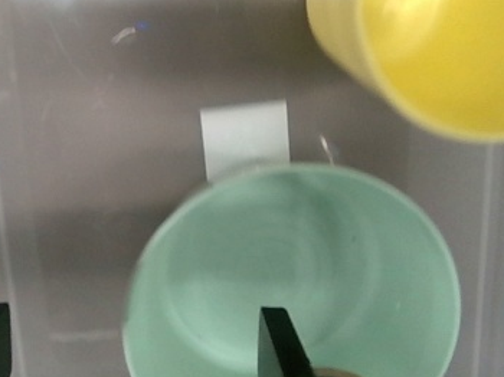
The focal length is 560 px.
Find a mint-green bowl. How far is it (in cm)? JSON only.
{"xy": [327, 243], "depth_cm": 24.1}
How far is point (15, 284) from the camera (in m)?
0.24
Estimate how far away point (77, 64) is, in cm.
22.1
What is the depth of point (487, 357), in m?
0.26
